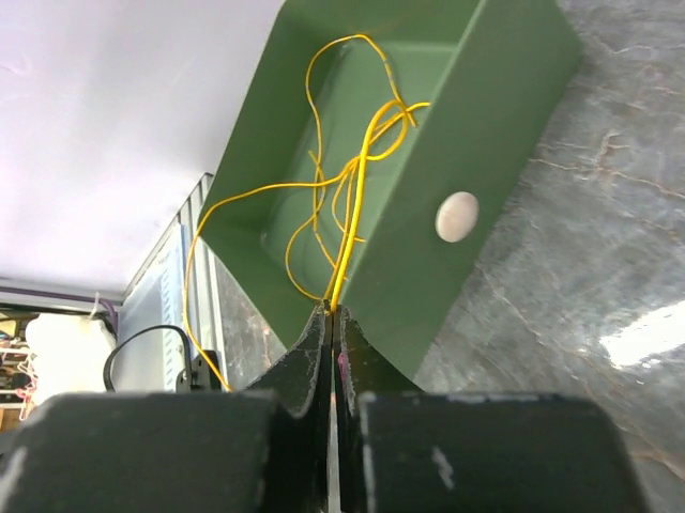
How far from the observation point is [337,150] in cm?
30.1

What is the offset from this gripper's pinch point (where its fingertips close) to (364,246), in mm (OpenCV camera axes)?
(11, -25, 12)

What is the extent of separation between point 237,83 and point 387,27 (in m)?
0.203

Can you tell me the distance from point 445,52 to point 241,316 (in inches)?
10.06

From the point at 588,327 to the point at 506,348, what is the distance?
34 mm

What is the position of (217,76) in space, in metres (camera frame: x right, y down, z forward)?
(-0.118, -0.174, 0.399)

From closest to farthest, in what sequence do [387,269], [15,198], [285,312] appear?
1. [387,269]
2. [285,312]
3. [15,198]

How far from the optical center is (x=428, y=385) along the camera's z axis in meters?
0.208

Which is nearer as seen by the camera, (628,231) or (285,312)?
(628,231)

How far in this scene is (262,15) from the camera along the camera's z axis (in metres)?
0.363

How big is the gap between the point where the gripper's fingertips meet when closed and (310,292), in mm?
142

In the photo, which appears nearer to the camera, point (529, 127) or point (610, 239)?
point (610, 239)

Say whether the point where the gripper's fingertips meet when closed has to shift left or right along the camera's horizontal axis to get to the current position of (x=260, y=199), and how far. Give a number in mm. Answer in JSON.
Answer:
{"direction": "left", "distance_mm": 63}

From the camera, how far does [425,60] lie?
9.96 inches

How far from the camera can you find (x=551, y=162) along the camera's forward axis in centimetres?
18.4

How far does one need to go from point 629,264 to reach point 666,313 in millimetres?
21

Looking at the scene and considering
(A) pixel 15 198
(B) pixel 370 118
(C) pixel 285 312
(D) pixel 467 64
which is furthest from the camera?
(A) pixel 15 198

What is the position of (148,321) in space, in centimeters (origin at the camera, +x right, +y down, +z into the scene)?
(-24.5, 8.1, 53.0)

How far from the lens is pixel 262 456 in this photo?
0.031 metres

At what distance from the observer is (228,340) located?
0.371 m

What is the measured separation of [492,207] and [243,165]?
0.200 metres

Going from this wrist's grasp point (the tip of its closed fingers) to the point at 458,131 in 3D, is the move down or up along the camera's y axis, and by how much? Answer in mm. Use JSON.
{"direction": "up", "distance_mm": 69}

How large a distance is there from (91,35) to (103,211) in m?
0.219

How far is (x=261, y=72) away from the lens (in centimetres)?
30.1

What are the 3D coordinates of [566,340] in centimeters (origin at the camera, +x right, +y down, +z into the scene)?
(9.0, 3.3, 16.5)

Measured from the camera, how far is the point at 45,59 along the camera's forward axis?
0.348m

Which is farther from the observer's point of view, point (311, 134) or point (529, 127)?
point (311, 134)
